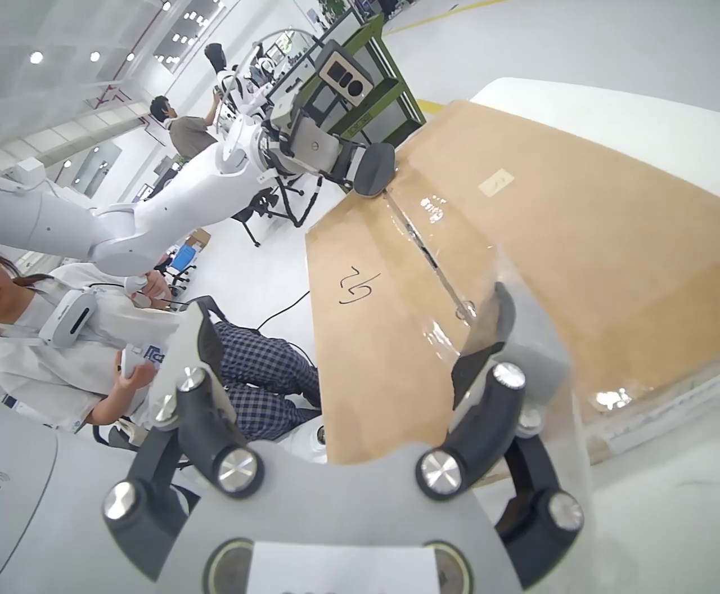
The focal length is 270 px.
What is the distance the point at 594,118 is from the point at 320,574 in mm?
515

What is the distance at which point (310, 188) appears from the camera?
101.30 inches

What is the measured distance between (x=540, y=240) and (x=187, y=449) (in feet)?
0.608

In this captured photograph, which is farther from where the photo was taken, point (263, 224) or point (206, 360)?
point (263, 224)

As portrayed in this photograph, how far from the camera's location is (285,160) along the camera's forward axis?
0.308m

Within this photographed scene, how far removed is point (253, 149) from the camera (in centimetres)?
34.1

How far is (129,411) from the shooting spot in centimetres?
75.2

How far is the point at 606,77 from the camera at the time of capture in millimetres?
1106

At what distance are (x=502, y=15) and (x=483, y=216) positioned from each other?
326.4cm

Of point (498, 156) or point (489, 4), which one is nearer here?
point (498, 156)

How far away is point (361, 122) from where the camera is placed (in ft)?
5.096

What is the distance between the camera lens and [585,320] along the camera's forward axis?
0.117 metres

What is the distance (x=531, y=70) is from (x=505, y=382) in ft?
7.194

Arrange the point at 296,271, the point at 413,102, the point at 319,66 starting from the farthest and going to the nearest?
the point at 296,271 > the point at 413,102 > the point at 319,66

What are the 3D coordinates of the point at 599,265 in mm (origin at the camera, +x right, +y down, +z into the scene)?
(123, -10, 123)

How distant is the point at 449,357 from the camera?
0.504ft

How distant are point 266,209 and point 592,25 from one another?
8.787ft

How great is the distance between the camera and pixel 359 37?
49.42 inches

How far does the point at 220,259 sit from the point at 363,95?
3.319 m

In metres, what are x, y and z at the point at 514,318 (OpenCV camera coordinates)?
(0.051, 0.010, 0.082)

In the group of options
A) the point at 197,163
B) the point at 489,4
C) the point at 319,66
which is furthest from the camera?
the point at 489,4

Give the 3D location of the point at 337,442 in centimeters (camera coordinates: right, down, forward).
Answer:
(-0.8, 9.8, 16.6)
